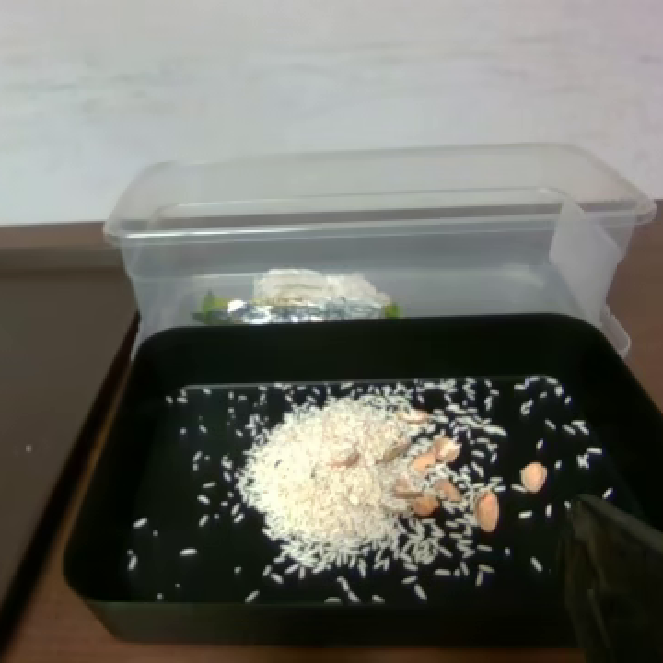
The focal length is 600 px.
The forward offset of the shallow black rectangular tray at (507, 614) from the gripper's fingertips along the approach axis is 83 mm.
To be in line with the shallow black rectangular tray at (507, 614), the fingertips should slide 91 mm right.
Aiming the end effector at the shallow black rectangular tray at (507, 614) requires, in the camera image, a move down.
